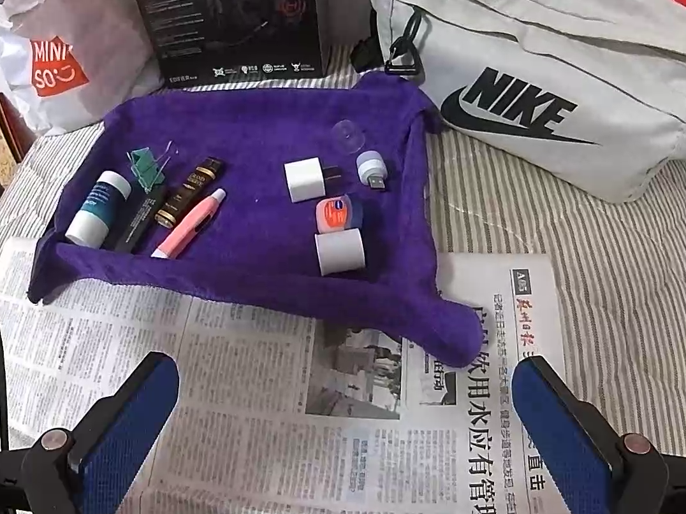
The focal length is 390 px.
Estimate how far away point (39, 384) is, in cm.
24.3
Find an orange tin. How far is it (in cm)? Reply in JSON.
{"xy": [335, 213], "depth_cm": 29.1}
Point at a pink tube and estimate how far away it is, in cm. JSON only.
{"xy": [189, 223], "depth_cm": 30.6}
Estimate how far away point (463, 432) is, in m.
0.219
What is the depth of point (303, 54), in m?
0.411
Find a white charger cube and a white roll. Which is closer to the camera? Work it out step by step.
White charger cube: at (306, 179), depth ≈ 30.6 cm
White roll: at (340, 251), depth ≈ 26.6 cm
Compare the depths: 26.6 < 30.6
Answer: white roll
